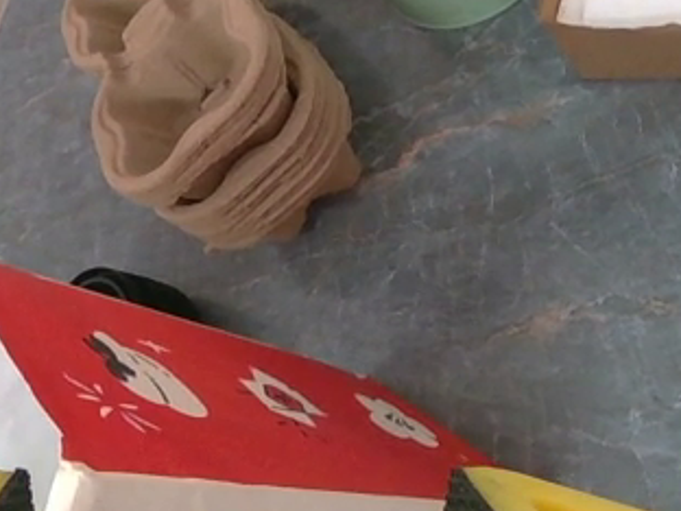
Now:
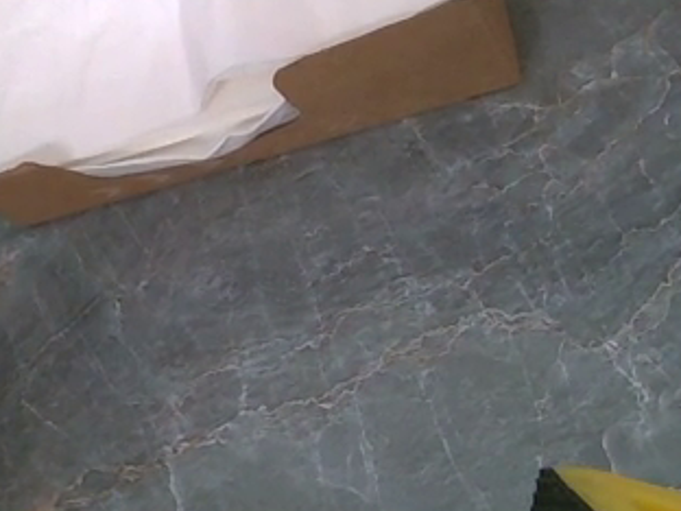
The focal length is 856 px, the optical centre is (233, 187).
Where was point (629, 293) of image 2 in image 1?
out of view
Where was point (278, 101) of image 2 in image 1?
out of view
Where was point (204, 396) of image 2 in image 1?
out of view
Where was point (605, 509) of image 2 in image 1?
on the gripper
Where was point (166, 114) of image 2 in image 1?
out of view
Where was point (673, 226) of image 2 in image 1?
out of view
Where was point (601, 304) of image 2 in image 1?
out of view
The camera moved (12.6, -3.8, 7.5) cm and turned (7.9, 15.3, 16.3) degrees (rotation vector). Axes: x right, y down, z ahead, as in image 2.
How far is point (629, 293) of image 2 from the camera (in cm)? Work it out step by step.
In image 1: out of view, so can't triangulate
Depth by eye ≈ 23.1 cm
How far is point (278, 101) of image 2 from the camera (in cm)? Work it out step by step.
In image 1: out of view, so can't triangulate
Depth by eye ≈ 25.7 cm
